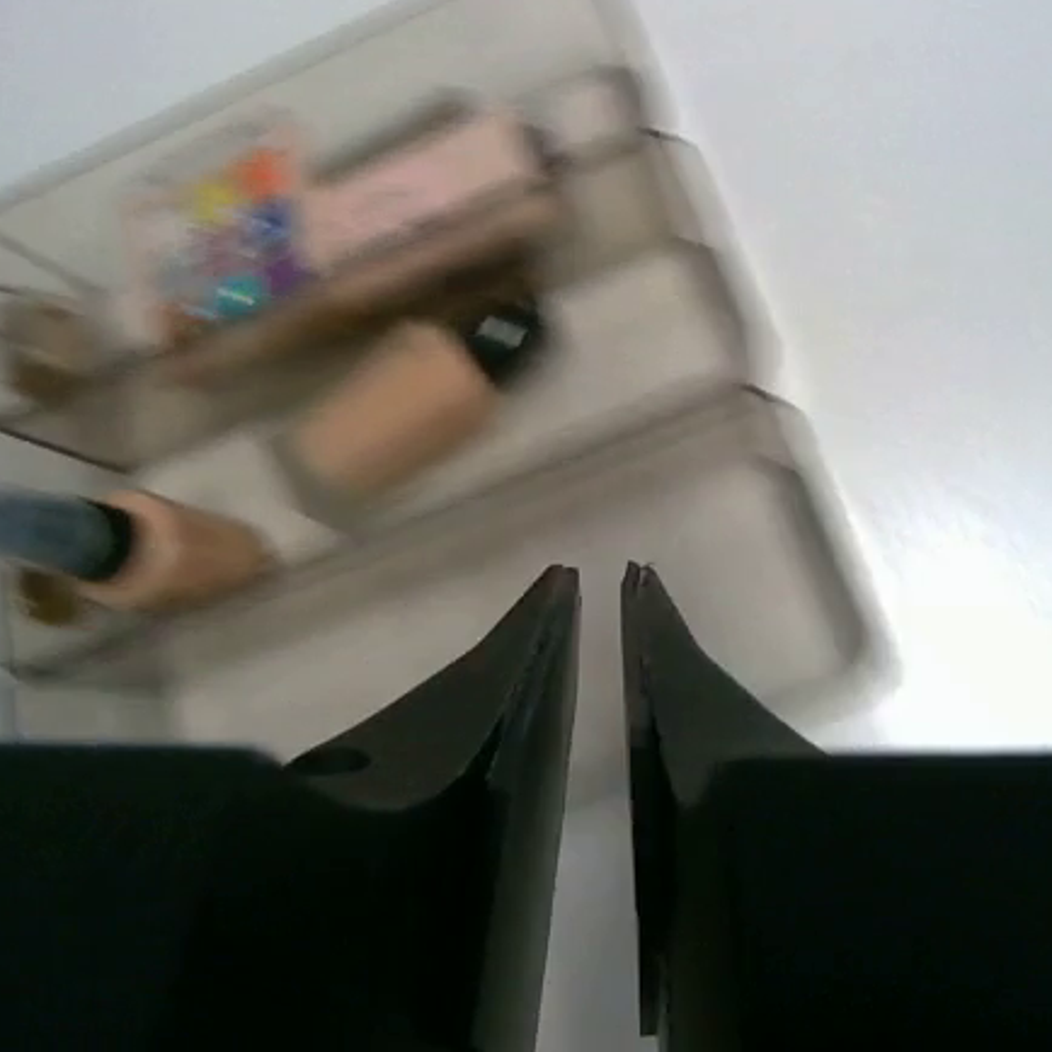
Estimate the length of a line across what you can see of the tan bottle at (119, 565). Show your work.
Real span ≈ 3.3 cm
Opposite edges: (119, 493), (119, 609)
Apparent span = 609 - 493 = 116 px
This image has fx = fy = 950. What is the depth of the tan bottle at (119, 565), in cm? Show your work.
Distance = focal length * real span / apparent span = 950 * 3.3 / 116 = 27.0 cm
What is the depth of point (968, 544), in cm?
27.6
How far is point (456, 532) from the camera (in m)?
0.309
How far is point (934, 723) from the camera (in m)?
0.265
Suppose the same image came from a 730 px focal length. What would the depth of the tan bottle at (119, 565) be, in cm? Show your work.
Distance = focal length * real span / apparent span = 730 * 3.3 / 116 = 20.8 cm
